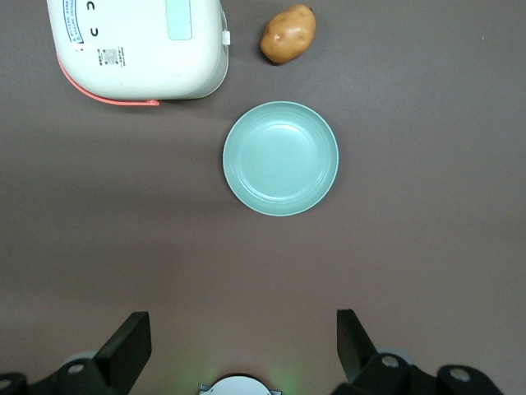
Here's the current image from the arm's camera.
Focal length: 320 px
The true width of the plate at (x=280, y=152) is 0.199m.
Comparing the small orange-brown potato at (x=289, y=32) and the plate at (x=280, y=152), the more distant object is the plate.
